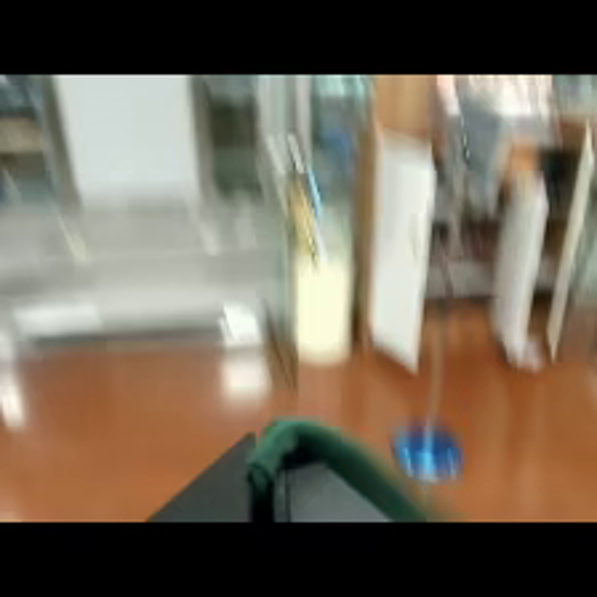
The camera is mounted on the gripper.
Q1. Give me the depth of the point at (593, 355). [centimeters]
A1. 121.3 centimeters.

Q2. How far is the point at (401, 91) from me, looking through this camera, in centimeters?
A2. 99.2 centimeters.

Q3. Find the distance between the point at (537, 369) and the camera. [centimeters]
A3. 116.4 centimeters.

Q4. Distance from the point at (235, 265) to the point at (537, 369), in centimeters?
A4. 63.1 centimeters.

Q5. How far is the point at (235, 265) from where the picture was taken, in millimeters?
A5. 1301 millimeters.

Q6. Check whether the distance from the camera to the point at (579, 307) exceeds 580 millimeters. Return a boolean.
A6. True

